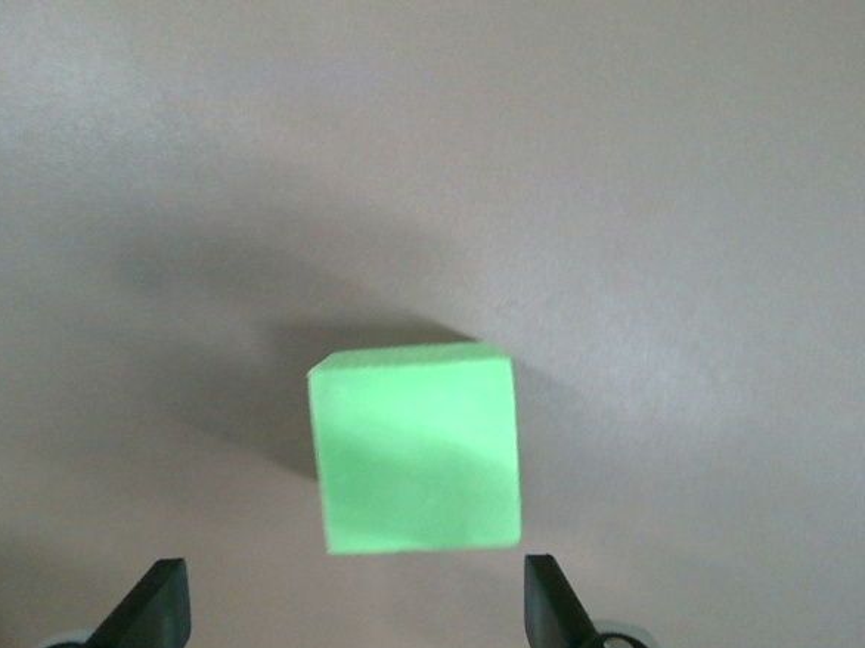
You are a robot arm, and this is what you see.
How far away from the fingertips is the green block @ (414, 424) (cm)? No need to be exact. Return JSON.
Answer:
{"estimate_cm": 4}
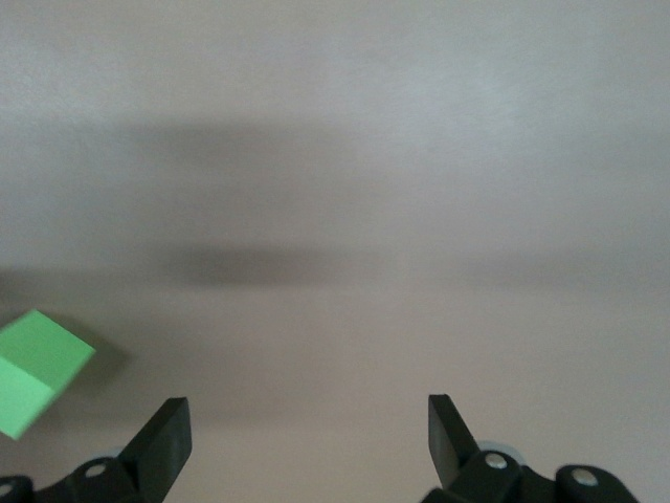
How far away from the fingertips is the green block @ (43, 356) (cm)? No need to be exact. Return JSON.
Answer:
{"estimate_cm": 29}
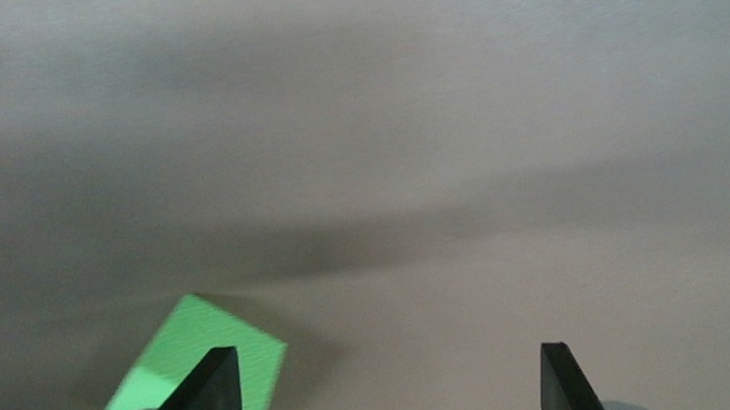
How far away from the fingertips is the green block @ (199, 327) (cm)? No need to be exact. Return JSON.
Answer:
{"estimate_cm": 15}
